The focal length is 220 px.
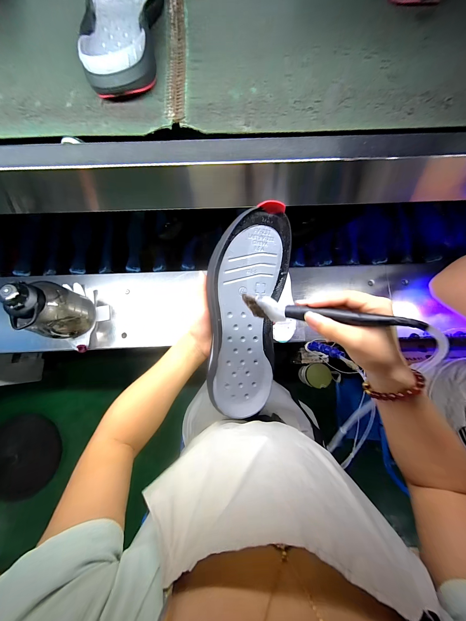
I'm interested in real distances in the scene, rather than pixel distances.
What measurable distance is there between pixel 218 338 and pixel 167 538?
0.653 feet

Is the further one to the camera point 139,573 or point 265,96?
point 265,96

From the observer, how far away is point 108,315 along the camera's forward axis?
69.0 cm

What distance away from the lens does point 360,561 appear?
0.481 feet

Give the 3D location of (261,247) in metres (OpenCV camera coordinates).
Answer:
(0.041, -0.090, 0.322)

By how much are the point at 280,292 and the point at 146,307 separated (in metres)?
0.523

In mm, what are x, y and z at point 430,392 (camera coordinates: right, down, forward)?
(560, 232, 633)

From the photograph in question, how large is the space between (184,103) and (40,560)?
519mm

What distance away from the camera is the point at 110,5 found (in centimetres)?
34.1

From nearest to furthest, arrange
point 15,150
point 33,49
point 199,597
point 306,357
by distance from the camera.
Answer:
point 199,597, point 15,150, point 33,49, point 306,357

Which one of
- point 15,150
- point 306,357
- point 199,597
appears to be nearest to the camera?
point 199,597

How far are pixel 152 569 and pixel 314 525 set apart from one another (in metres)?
0.116

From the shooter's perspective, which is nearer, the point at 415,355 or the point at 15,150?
the point at 15,150

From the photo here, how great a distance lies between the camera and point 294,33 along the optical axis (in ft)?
1.173

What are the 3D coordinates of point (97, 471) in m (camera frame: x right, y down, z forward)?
(-0.144, 0.170, 0.237)

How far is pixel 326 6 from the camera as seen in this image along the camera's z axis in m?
0.361

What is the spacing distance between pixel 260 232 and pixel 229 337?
15.7 centimetres

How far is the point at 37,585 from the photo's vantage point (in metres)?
0.144

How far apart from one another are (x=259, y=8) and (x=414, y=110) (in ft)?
0.995

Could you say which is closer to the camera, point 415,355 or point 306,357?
point 306,357

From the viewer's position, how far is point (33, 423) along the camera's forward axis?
45.47 inches

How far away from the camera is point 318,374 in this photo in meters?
0.677

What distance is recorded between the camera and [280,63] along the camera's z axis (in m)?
0.346
